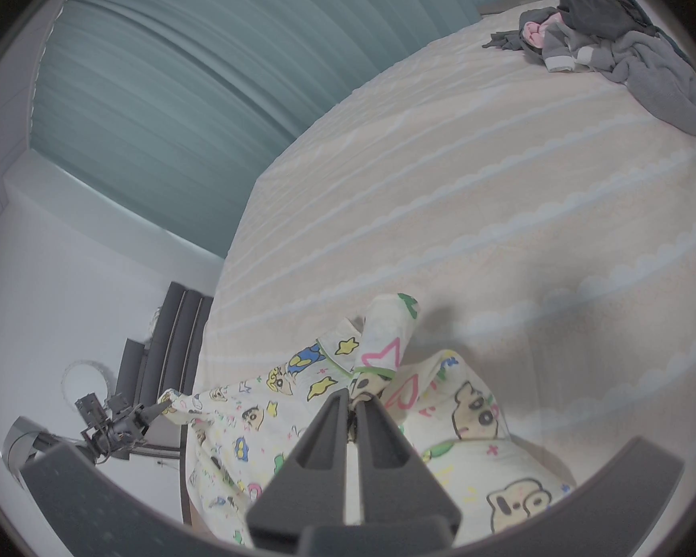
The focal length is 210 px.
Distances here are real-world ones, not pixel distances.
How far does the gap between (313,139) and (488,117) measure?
0.665m

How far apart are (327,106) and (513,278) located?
135.7 centimetres

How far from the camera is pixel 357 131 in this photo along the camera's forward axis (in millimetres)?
437

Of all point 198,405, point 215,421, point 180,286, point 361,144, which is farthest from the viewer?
point 180,286

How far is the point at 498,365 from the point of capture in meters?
0.121

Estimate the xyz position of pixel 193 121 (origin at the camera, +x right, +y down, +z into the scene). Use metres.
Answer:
(-0.999, -1.021, 0.941)

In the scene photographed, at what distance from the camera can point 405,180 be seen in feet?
0.862

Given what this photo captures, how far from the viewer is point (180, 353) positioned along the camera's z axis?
1.471m

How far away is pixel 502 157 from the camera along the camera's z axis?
178 millimetres

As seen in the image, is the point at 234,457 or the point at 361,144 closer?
the point at 234,457

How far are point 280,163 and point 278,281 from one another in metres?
0.751

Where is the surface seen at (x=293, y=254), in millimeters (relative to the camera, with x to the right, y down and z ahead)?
(-100, -45, 375)

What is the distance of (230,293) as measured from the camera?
543 mm

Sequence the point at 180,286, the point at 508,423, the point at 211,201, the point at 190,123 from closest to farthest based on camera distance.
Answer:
the point at 508,423
the point at 190,123
the point at 211,201
the point at 180,286

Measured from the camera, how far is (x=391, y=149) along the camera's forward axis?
31.9 centimetres

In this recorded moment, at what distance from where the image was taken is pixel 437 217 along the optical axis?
207 millimetres

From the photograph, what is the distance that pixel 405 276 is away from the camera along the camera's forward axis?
0.668 ft

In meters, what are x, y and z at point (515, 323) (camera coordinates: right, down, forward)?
(0.122, 0.032, 0.124)

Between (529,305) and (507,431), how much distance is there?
0.089 metres

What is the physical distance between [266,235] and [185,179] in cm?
149.3

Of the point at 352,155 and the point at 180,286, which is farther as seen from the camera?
the point at 180,286

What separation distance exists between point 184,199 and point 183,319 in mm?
1102
